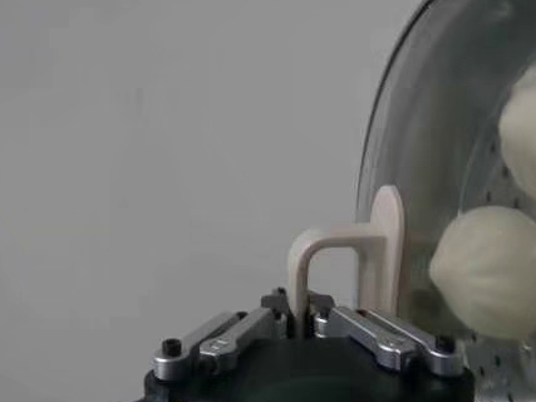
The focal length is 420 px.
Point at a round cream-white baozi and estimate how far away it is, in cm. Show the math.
Location: (491, 269)
Edges: (491, 206), (491, 336)
Span in the image = 336 − 206 = 130 px
Physical span ≈ 7.8 cm
Depth = focal length × physical span ÷ span in the image = 420 × 7.8 ÷ 130 = 25.2 cm
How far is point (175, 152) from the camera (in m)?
0.530
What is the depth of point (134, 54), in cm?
51.8
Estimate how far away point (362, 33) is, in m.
0.526
